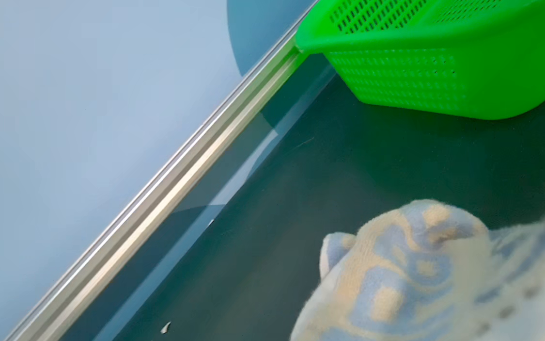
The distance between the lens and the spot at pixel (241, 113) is 0.371 m.
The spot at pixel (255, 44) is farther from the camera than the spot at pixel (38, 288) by 0.092 m.
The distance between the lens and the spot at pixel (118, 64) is 0.339 m.
